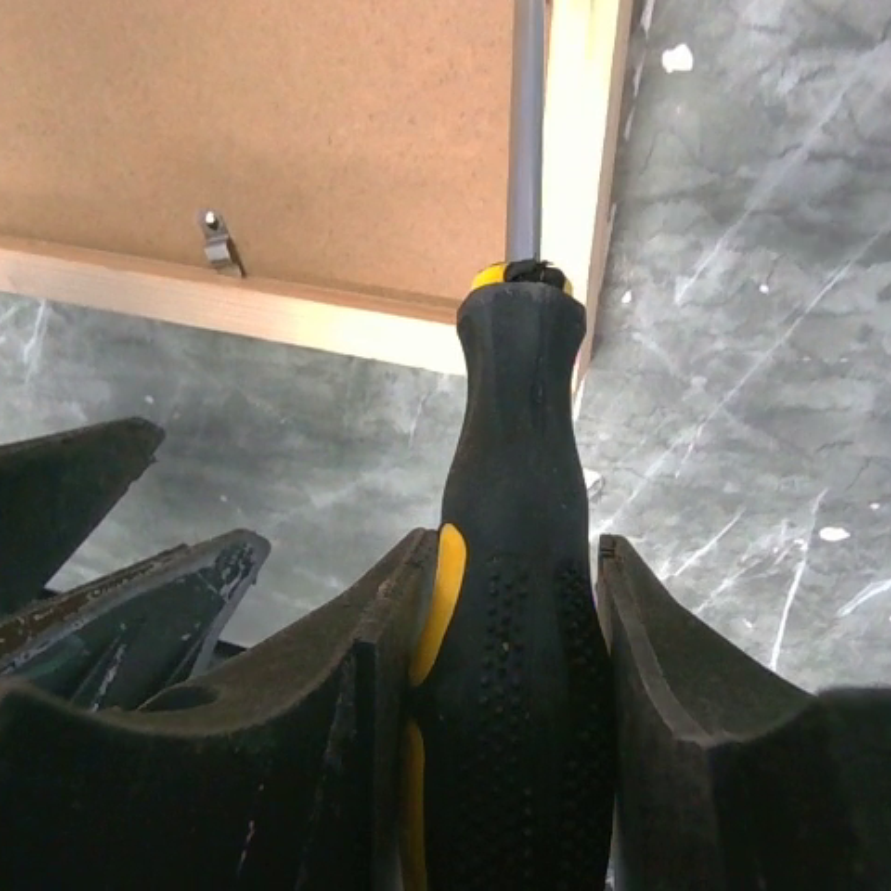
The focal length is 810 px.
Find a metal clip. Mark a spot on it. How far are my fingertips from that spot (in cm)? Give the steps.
Where the fingertips would meet: pixel (519, 543), depth ≈ 14.9 cm
Metal clip: pixel (221, 255), depth ≈ 22.9 cm
Forward = object depth - fingertip depth = 22.9 - 14.9 = 8.0 cm
Right of the fingertips ≈ -8.8 cm
Down from the fingertips ≈ -7.2 cm
Total distance = √(forward² + right² + down²) = √(8.0² + (-8.8)² + (-7.2)²) = 13.9 cm
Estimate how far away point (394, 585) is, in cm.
10.8
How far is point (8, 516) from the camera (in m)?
0.23
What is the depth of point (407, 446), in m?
0.27
